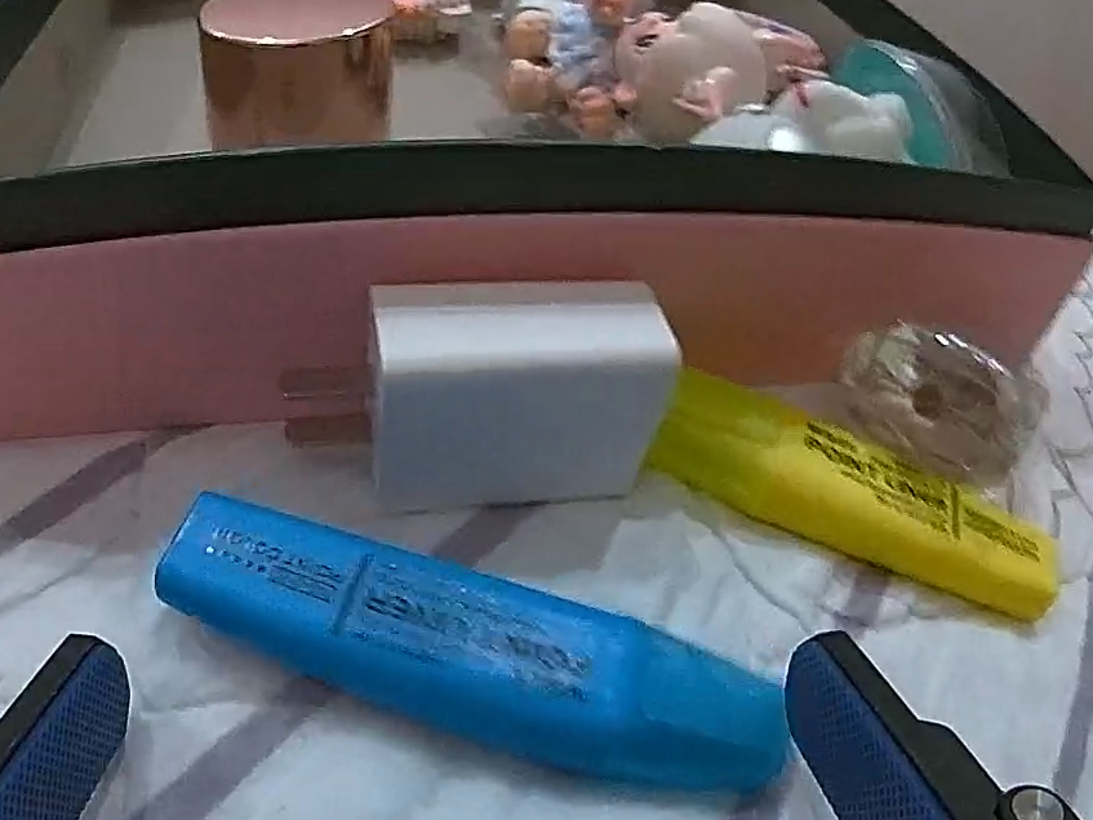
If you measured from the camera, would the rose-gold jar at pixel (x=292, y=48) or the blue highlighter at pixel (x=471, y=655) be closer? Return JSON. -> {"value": "blue highlighter"}
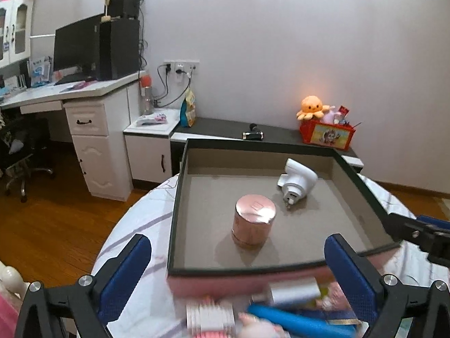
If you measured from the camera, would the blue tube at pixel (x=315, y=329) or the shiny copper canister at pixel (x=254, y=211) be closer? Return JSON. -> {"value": "blue tube"}
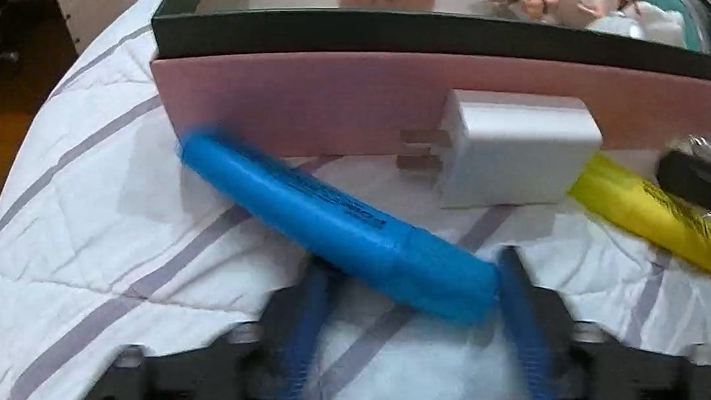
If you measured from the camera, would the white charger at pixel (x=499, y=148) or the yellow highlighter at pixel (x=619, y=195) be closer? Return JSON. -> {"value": "white charger"}
